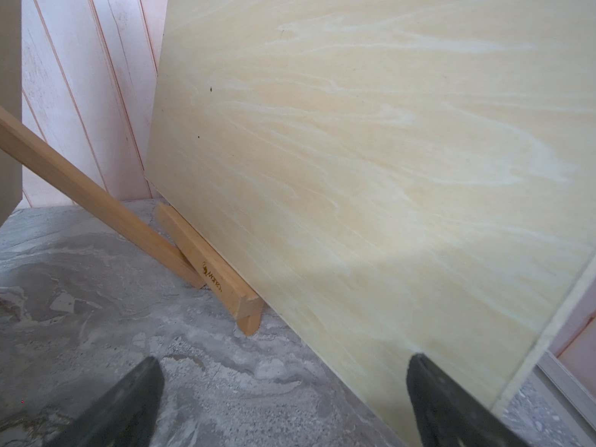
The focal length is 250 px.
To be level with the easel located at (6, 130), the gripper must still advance 107 mm.
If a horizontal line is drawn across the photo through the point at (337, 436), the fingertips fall above it.
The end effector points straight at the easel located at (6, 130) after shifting 181 mm left and 66 mm up.
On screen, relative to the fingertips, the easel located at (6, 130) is higher.
